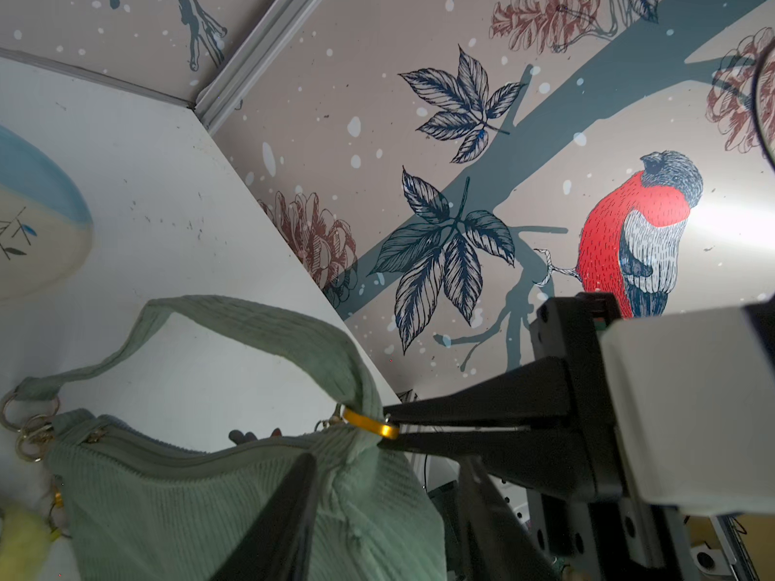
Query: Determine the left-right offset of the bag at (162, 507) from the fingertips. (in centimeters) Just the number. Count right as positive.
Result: -12.0
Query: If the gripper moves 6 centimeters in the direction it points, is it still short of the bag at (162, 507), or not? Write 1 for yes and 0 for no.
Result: 0
